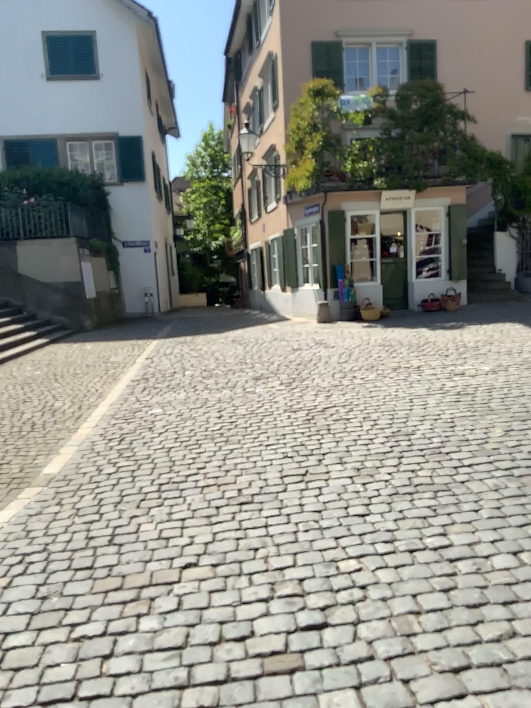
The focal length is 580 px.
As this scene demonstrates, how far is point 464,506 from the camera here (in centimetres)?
346

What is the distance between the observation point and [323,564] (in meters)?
2.95

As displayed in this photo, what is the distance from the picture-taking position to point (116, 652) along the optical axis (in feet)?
7.87

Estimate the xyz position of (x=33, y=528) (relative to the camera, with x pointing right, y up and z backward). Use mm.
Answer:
(-1490, -1125, -3703)

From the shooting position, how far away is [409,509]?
11.5 feet

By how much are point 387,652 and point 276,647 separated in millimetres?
437

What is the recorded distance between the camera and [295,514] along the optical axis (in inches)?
140

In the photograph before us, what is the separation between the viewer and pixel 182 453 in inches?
190

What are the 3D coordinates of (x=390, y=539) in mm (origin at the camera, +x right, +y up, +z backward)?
(669, -1017, -3148)

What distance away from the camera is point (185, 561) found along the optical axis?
309 centimetres

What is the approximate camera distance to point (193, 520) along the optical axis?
3.59 meters

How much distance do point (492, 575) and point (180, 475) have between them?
2383 millimetres

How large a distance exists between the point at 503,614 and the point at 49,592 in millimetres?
2150

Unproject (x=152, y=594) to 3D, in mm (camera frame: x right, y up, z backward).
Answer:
(-554, -1174, -2807)

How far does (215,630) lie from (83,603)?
73 centimetres

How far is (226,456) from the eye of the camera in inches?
185
